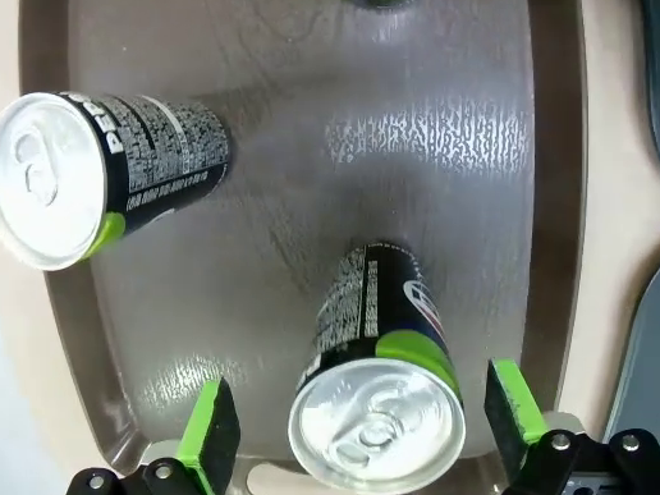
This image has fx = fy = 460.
Between the standing black can located at column 375, row 413 and the spot at column 585, row 26, the one lying at greater depth is the spot at column 585, row 26.
In this image, the depth of the spot at column 531, row 361 is roughly 24 centimetres.
Looking through the camera, the spot at column 489, row 459 is about 26 centimetres away.
Checking the spot at column 402, row 450 against the spot at column 381, row 67, the one with less depth is the spot at column 402, row 450.
In this photo, of the spot at column 606, row 97 and the spot at column 81, row 188, the one closer to the camera is the spot at column 81, row 188.
The standing black can located at column 375, row 413 lies at a distance from the spot at column 585, row 26 of about 21 centimetres.
